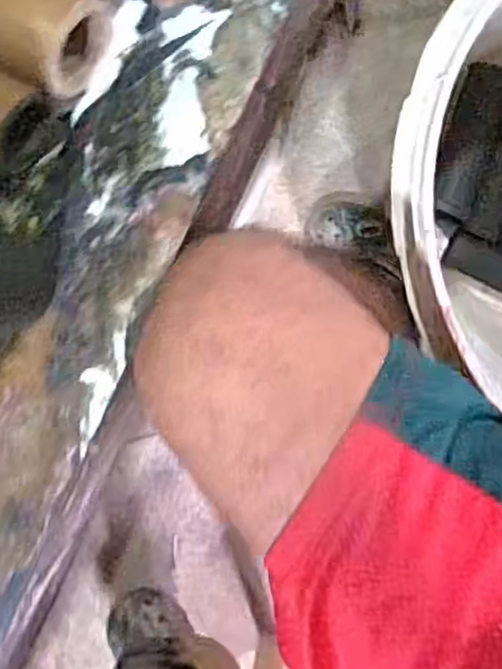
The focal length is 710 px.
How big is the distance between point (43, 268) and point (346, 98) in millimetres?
574

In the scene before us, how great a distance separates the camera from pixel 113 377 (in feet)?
1.314

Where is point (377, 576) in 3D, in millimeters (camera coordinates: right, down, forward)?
(58, 105, 361)

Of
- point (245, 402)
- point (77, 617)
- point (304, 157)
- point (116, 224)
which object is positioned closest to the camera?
point (245, 402)

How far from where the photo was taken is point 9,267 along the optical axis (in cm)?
40.7

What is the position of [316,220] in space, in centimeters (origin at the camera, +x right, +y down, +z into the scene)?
(8.0, -14.1, 85.7)

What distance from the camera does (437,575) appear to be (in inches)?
14.09

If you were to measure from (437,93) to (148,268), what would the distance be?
21.4 centimetres

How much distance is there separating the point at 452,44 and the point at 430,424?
235 mm

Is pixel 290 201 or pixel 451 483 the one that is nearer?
pixel 451 483

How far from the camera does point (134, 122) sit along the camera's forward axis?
1.248 ft

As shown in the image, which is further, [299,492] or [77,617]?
[77,617]

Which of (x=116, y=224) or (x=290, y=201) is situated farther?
(x=290, y=201)

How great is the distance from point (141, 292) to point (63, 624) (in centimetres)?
75.3

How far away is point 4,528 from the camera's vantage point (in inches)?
16.56

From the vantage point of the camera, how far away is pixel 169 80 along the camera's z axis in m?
0.373

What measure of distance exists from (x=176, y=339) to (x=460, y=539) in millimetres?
157

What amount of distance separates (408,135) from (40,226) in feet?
0.750

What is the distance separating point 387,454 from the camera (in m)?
0.344

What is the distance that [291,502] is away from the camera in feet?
1.164

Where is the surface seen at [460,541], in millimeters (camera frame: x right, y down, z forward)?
(95, 88, 352)

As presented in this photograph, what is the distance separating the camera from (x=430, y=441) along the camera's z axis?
0.348m

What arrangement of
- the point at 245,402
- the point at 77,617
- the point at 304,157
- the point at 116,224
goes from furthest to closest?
the point at 77,617, the point at 304,157, the point at 116,224, the point at 245,402
